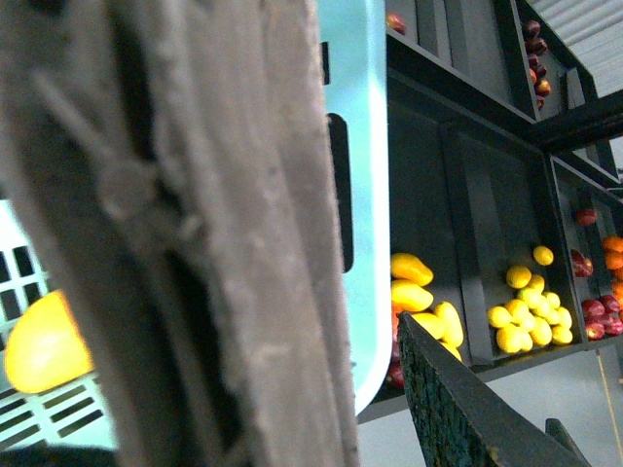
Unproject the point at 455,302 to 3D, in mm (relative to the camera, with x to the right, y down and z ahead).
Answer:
(318, 139, 855)

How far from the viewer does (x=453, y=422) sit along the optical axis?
0.233 feet

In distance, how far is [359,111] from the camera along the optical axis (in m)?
0.242

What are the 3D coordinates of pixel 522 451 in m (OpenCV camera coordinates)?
(0.032, 0.032, 0.058)

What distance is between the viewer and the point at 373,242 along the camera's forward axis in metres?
0.236

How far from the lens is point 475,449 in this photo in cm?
6.3

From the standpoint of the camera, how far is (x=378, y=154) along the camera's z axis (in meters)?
0.238

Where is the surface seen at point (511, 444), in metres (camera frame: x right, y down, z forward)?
(0.031, 0.032, 0.060)

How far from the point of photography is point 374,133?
237 millimetres

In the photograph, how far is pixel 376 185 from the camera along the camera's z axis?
23.5cm

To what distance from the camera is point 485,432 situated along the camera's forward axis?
0.206 ft

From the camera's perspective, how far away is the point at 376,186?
23.5cm
